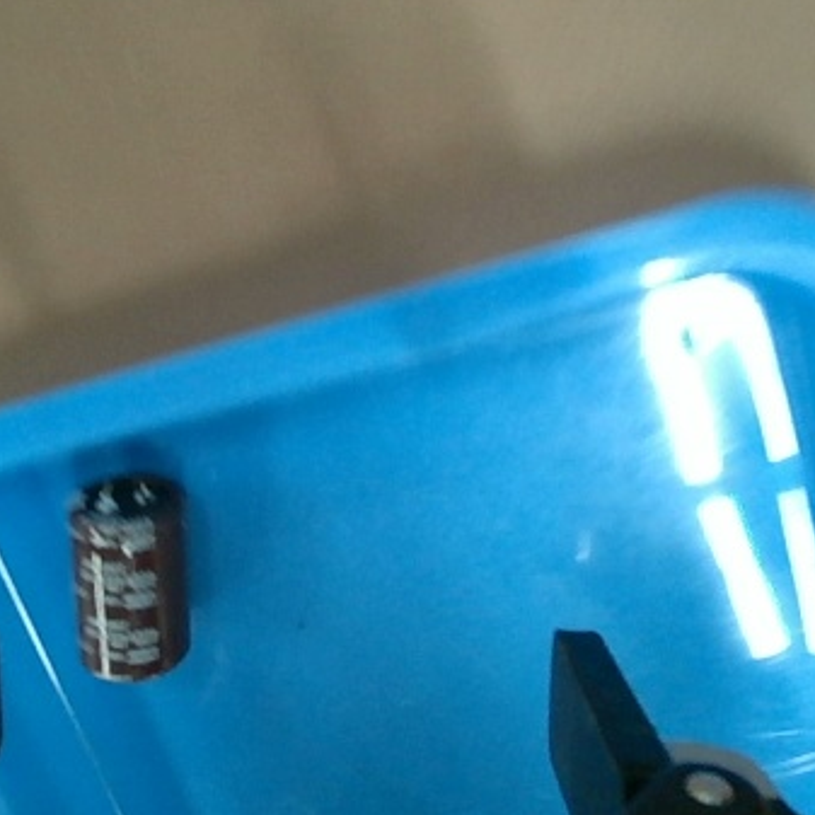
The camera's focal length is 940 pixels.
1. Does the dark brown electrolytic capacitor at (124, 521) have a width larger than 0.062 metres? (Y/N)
N
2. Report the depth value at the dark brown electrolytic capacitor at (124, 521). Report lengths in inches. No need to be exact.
Looks like 9 inches.
